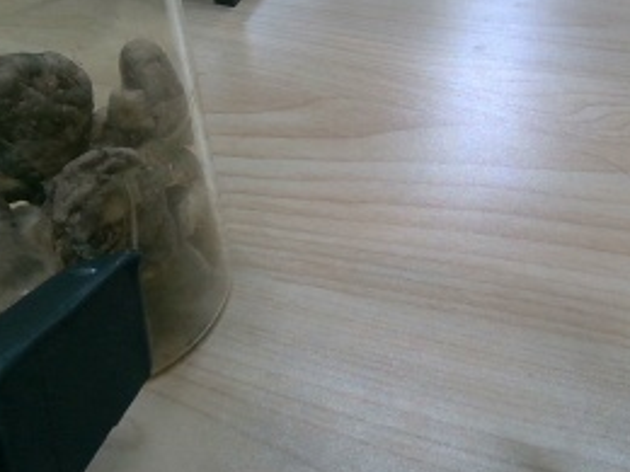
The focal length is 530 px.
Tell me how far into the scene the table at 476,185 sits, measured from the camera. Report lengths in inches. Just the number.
6.5
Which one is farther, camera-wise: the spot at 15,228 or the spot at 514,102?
spot at 514,102
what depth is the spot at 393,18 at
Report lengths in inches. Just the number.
9.4
